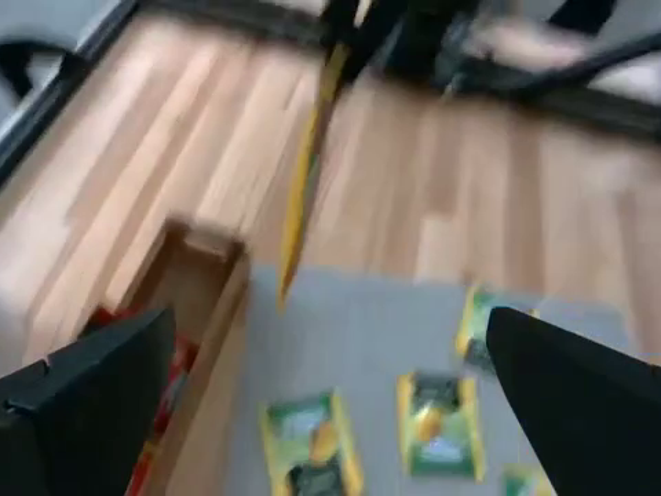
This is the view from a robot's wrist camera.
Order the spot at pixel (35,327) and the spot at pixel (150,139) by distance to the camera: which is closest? The spot at pixel (35,327)
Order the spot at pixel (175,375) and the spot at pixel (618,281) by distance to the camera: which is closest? The spot at pixel (175,375)
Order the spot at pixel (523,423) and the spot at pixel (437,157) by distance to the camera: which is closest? The spot at pixel (523,423)
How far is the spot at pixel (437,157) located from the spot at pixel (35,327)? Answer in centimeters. 43.8 centimeters
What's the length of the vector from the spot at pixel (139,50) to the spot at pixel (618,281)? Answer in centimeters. 59.9 centimeters
